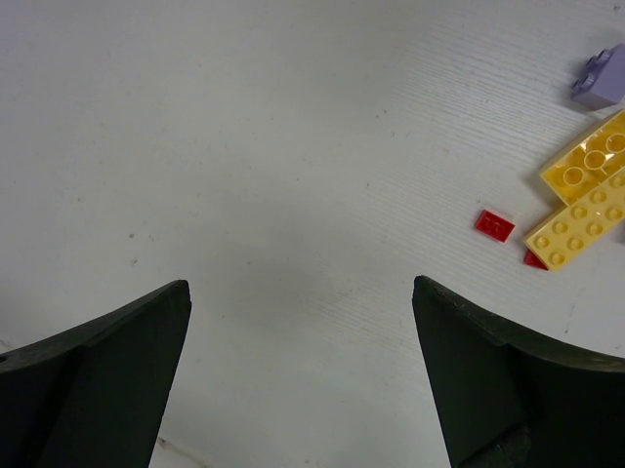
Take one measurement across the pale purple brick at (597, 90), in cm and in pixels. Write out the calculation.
Real span ≈ 3.5 cm
Edges: (597, 55), (597, 109)
Apparent span = 109 - 55 = 54 px
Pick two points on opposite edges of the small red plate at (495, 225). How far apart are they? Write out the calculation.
Real span ≈ 2.7 cm
Edges: (477, 218), (510, 234)
Apparent span = sqrt((510 - 477)^2 + (234 - 218)^2) = 37 px
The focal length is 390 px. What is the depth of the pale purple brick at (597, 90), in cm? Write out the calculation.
Distance from the camera = focal length * real span / apparent span = 390 * 3.5 / 54 = 25.3 cm
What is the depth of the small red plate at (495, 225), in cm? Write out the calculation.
Distance from the camera = focal length * real span / apparent span = 390 * 2.7 / 37 = 28.5 cm
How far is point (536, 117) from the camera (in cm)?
27.8
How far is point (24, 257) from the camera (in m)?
0.43
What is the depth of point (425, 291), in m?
0.13
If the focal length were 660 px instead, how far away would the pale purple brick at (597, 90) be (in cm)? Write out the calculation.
Distance from the camera = focal length * real span / apparent span = 660 * 3.5 / 54 = 42.8 cm
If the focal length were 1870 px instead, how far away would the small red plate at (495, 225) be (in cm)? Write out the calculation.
Distance from the camera = focal length * real span / apparent span = 1870 * 2.7 / 37 = 136.5 cm
